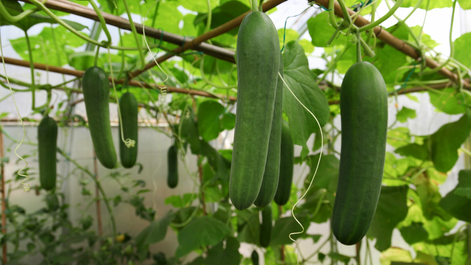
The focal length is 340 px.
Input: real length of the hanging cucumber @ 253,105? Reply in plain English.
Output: I'd say 18.5cm.
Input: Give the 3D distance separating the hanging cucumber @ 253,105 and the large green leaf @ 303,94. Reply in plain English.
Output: That's roughly 24.4cm.
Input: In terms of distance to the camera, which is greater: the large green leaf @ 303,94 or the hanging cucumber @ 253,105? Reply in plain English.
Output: I think the large green leaf.
